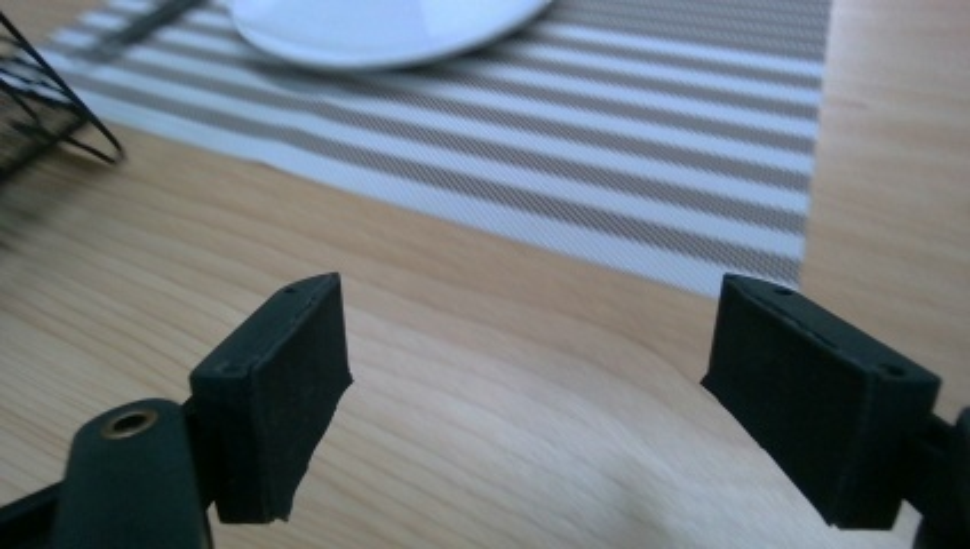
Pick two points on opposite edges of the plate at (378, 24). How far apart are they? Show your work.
Real span ≈ 14.1 cm
Edge pixels: (241, 35), (502, 35)
Apparent span = 502 − 241 = 261 px
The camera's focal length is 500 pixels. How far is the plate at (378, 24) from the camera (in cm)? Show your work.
Distance = focal length × real span ÷ apparent span = 500 × 14.1 ÷ 261 = 27.0 cm
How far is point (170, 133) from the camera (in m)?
0.250
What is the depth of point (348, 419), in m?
0.155
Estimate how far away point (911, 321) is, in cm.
15.8
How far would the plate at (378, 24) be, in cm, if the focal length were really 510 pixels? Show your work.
Distance = focal length × real span ÷ apparent span = 510 × 14.1 ÷ 261 = 27.6 cm
